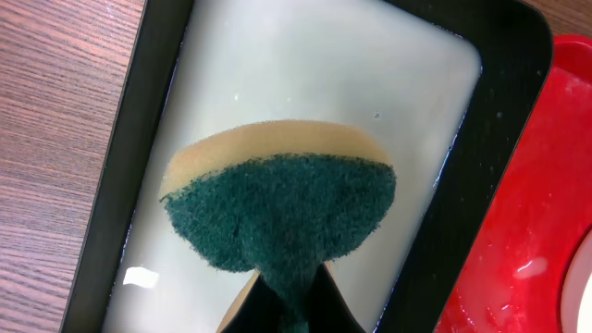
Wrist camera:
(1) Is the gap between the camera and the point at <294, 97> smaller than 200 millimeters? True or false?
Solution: true
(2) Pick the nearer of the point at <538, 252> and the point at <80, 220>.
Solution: the point at <80, 220>
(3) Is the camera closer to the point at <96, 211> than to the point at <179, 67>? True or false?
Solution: true
